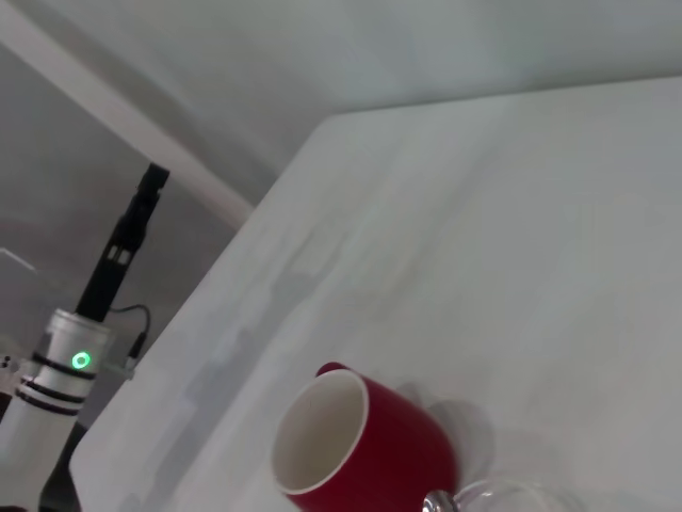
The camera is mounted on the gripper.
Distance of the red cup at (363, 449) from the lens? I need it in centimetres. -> 33.2 centimetres
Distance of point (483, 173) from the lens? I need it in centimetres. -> 55.1 centimetres
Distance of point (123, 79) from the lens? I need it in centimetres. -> 147.9 centimetres
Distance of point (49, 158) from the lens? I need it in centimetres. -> 156.8 centimetres
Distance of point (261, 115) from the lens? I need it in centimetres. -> 113.7 centimetres
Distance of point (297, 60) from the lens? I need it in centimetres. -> 86.8 centimetres
